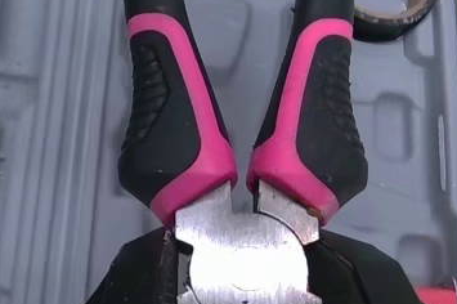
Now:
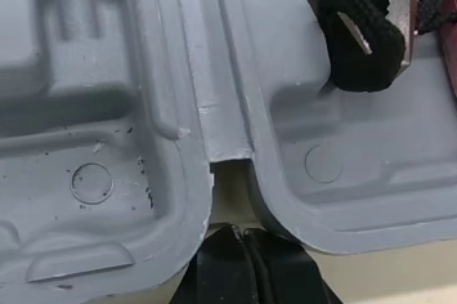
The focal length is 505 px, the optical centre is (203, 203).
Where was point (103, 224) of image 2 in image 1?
out of view
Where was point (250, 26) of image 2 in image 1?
out of view
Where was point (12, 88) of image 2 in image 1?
out of view
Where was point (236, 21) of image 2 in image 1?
out of view
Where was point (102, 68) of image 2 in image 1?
out of view
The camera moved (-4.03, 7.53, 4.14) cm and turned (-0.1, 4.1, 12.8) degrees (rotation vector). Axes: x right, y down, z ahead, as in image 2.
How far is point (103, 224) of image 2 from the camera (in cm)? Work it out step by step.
In image 1: out of view, so can't triangulate
Depth ≈ 9.5 cm
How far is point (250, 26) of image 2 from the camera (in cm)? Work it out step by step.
In image 1: out of view, so can't triangulate
Depth ≈ 9.4 cm
